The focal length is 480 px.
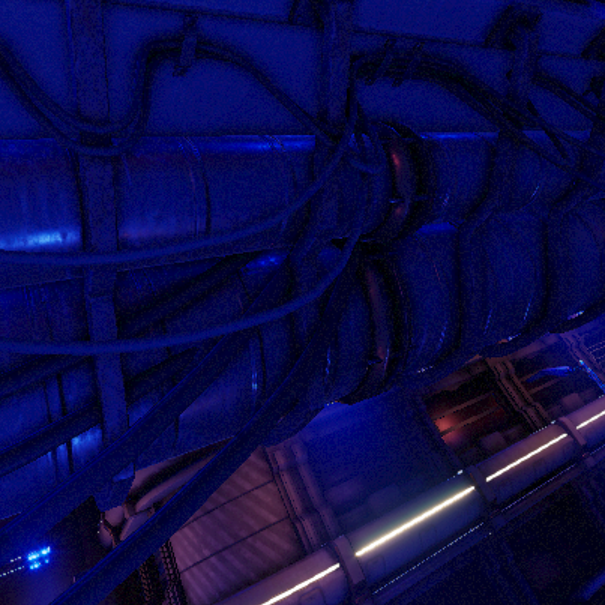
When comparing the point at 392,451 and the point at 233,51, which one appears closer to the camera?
the point at 233,51

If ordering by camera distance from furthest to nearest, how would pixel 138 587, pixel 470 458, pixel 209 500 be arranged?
pixel 138 587 > pixel 470 458 > pixel 209 500

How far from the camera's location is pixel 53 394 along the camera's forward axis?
296 cm

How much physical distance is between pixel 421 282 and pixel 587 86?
10.7 feet

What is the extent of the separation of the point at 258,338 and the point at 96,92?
212cm

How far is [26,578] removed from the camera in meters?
21.5

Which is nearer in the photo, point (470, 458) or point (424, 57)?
point (424, 57)

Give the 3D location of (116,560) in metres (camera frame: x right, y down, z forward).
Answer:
(-0.93, 1.26, 2.48)

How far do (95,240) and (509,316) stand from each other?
15.1 feet

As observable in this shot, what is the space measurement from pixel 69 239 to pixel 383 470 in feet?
49.4

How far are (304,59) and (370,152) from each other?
0.86m

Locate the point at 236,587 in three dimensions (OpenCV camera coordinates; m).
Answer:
(-1.78, 7.30, 13.32)

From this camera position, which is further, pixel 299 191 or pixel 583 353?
pixel 583 353

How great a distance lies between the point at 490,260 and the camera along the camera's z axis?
208 inches

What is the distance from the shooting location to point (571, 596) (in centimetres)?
1527

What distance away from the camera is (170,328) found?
340 cm

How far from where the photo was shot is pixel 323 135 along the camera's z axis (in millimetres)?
2759

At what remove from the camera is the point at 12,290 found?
3.14m

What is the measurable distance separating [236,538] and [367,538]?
3.46 m

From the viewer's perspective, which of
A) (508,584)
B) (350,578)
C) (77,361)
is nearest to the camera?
(77,361)

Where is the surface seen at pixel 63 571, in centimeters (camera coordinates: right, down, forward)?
(-1067, 1176, 2214)

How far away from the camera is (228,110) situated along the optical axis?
3456 millimetres

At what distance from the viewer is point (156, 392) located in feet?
10.9
